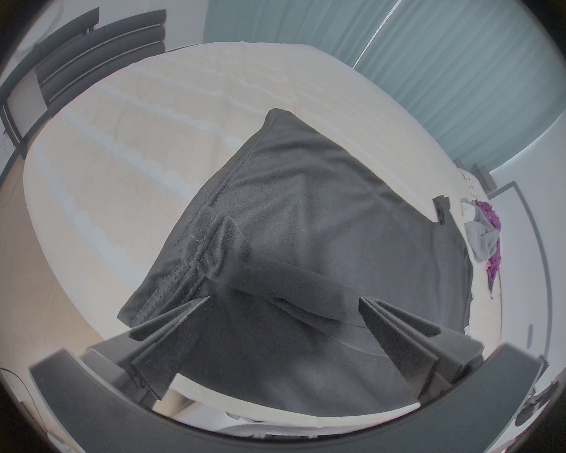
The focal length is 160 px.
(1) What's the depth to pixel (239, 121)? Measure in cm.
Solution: Depth: 17 centimetres.
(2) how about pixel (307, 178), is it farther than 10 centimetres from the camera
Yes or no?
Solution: Yes
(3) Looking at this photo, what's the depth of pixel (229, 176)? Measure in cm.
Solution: It's about 14 centimetres away.
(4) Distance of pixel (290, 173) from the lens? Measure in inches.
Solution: About 6 inches.
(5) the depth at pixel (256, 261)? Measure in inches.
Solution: It's 5 inches away.
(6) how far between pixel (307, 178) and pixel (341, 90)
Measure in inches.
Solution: Just about 16 inches.
